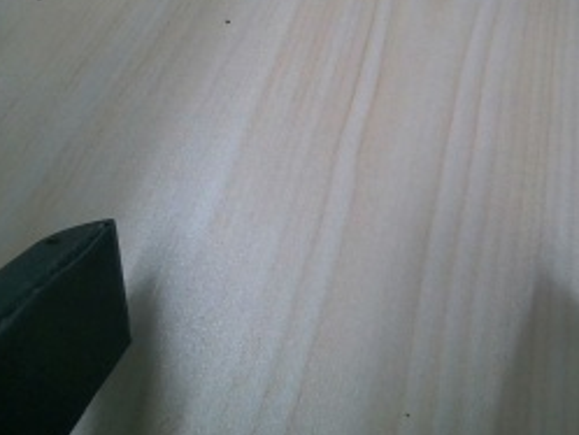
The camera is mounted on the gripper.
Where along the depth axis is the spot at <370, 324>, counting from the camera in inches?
Roughly 3.9 in
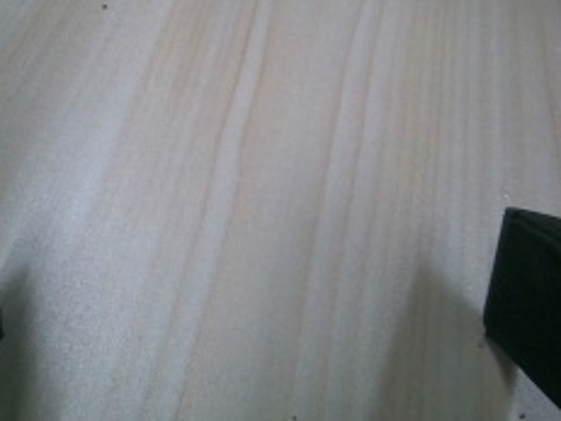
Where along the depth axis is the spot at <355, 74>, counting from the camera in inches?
Roughly 5.2 in
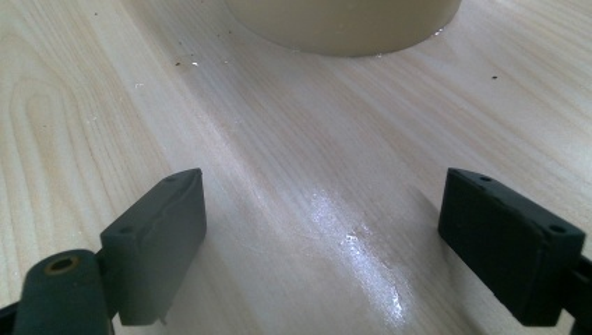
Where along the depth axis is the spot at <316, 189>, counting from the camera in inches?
Roughly 4.3 in
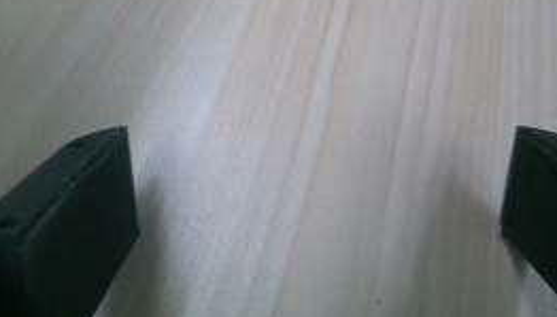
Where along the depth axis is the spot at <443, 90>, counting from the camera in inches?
Roughly 4.7 in
